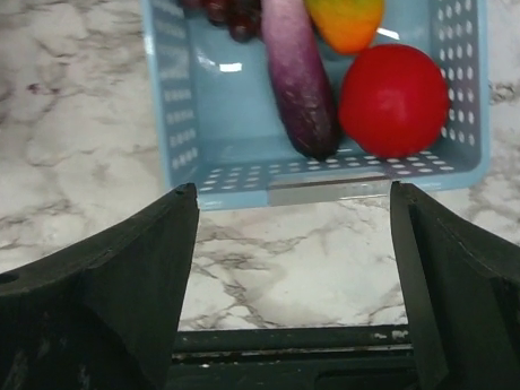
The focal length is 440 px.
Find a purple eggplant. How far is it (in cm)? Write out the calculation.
Position in the image: (299, 77)
Edges: (266, 45), (313, 31)
Size in pixels = sqrt((313 - 266)^2 + (45 - 31)^2) = 49 px
Real size: about 3.4 cm
Depth = focal length * real size / size in pixels = 440 * 3.4 / 49 = 30.5 cm
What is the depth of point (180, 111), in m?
0.311
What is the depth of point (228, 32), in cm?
33.6
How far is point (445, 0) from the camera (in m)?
0.321
